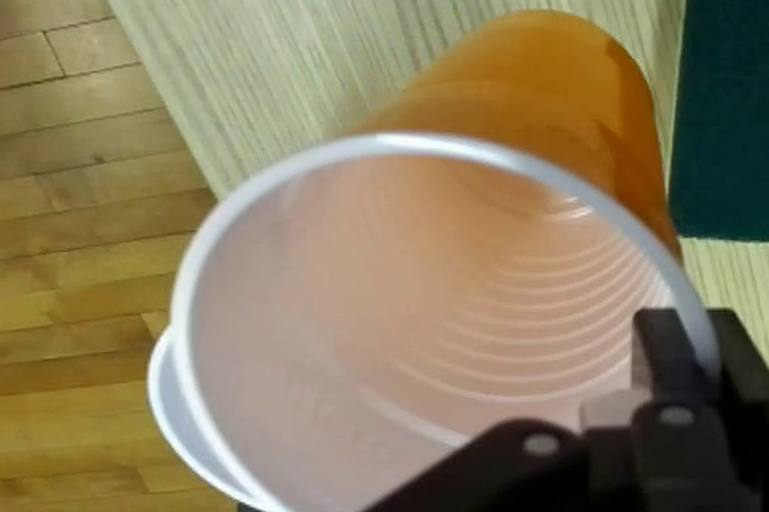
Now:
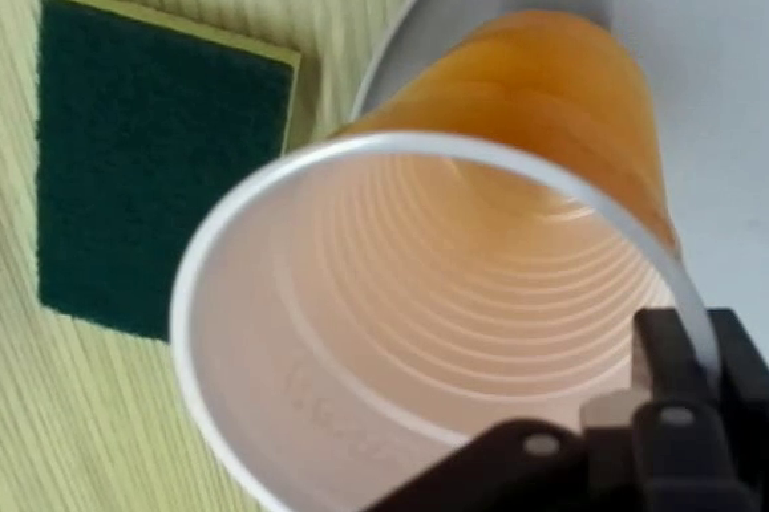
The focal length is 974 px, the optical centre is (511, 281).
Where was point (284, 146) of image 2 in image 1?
out of view
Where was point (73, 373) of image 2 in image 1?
hidden
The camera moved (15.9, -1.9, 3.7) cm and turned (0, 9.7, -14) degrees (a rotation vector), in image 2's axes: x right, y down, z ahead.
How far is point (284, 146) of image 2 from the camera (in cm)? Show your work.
Match in image 1: out of view, so can't triangulate
Depth ≈ 29.2 cm
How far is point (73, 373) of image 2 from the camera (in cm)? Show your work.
Match in image 1: hidden, so can't triangulate
Depth ≈ 36.7 cm
